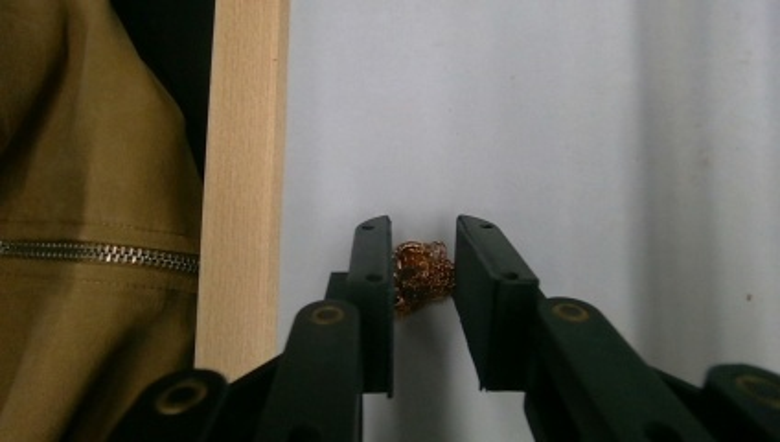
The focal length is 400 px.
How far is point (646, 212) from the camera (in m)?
0.110
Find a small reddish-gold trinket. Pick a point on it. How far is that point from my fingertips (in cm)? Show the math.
Where the fingertips would meet: pixel (420, 244), depth ≈ 11.2 cm
Small reddish-gold trinket: pixel (424, 275), depth ≈ 10.1 cm
Forward = object depth - fingertip depth = 10.1 - 11.2 = -1.1 cm
Right of the fingertips ≈ 0.0 cm
Down from the fingertips ≈ 0.7 cm
Straight-line distance = sqrt(forward^2 + right^2 + down^2) = sqrt((-1.1)^2 + 0.0^2 + 0.7^2) = 1.3 cm
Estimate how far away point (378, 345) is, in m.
0.071
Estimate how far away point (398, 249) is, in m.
0.110
